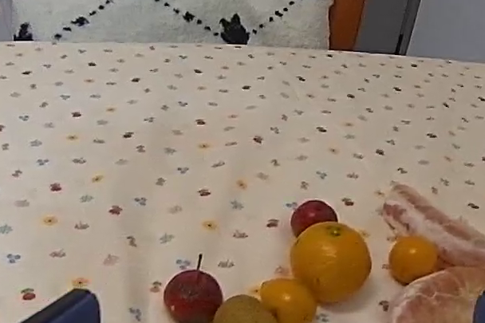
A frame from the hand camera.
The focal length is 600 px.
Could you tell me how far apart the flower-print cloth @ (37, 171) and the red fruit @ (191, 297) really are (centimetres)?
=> 14.8cm.
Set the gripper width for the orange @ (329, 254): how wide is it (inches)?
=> 1.5in.
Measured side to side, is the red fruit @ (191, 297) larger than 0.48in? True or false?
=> True.
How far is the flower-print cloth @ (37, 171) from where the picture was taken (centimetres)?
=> 33.7cm.
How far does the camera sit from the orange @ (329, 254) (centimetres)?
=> 27.7cm.
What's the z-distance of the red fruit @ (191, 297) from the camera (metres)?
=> 0.254m.
